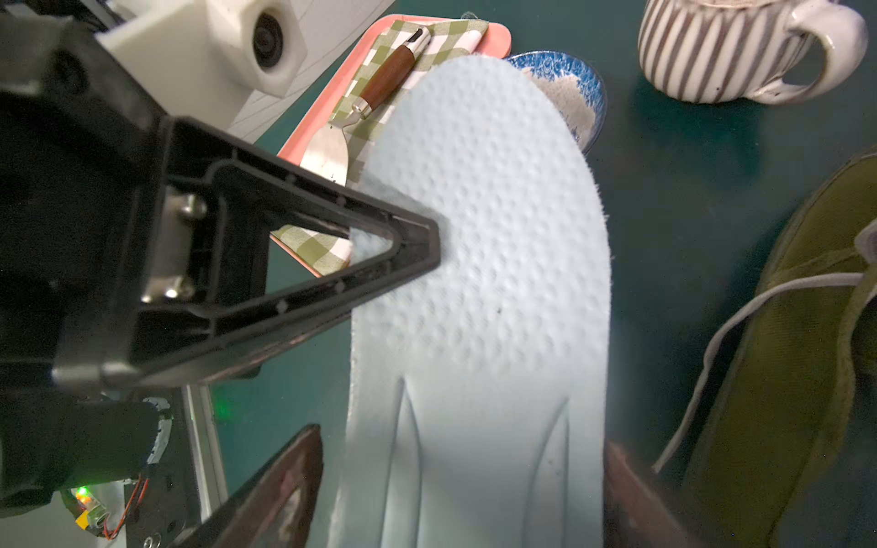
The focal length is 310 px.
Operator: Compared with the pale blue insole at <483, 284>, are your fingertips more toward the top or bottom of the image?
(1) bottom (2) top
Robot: (1)
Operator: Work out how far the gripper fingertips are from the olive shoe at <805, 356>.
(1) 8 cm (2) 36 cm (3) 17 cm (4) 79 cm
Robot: (3)
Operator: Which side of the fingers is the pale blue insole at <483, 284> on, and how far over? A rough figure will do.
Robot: 1 cm to the right
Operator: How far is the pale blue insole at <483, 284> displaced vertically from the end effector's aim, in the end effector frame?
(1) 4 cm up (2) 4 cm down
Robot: (1)
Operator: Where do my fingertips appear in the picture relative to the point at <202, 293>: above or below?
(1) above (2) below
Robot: (2)
